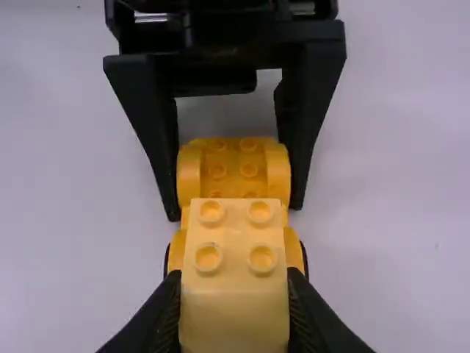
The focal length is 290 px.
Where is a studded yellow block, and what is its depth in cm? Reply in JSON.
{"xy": [233, 281], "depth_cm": 8.4}
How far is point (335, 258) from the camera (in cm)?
15.0
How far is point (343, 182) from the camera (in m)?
0.173
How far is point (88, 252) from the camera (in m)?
0.151
